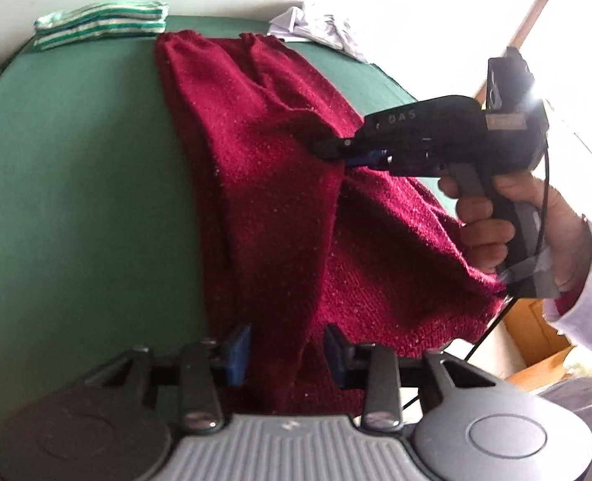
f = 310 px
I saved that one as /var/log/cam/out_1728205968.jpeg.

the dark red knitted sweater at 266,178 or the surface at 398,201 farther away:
the surface at 398,201
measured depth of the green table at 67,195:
18 centimetres
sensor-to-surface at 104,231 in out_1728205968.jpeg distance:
18 centimetres
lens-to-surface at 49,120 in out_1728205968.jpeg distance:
22 centimetres
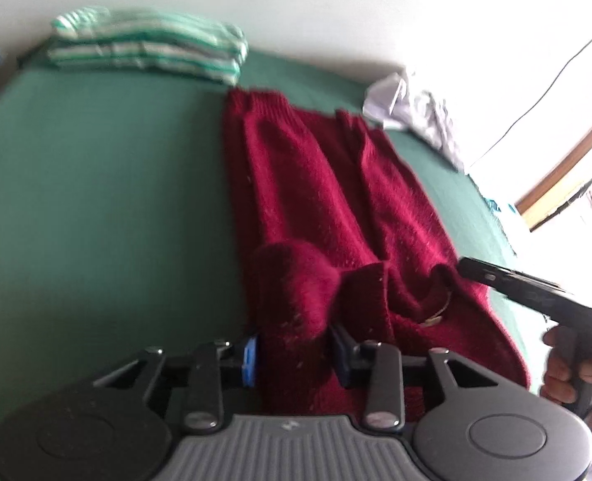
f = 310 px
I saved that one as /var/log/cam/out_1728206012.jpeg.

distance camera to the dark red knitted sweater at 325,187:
25 centimetres
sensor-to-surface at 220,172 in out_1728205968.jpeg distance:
21 centimetres
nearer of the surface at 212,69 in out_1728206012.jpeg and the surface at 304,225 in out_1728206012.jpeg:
the surface at 304,225 in out_1728206012.jpeg
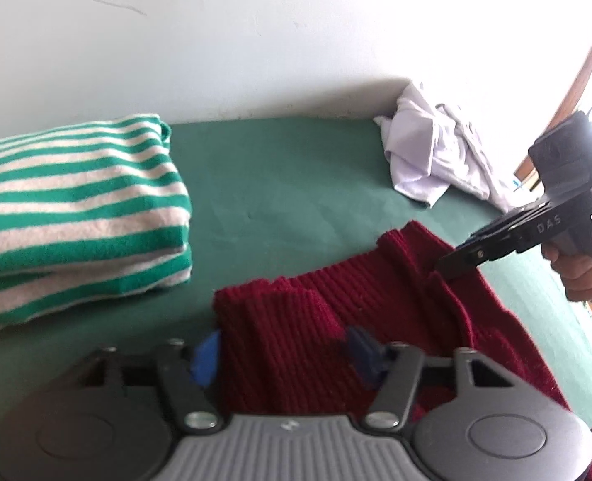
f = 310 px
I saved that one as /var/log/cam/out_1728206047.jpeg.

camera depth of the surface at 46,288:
11 centimetres
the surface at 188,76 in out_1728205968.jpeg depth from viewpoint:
30 centimetres
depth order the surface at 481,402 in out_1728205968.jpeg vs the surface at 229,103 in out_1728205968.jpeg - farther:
the surface at 229,103 in out_1728205968.jpeg
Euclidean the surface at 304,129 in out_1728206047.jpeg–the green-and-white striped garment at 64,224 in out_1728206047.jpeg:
29 centimetres
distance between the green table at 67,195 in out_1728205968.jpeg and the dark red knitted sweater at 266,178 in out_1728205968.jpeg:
15 centimetres
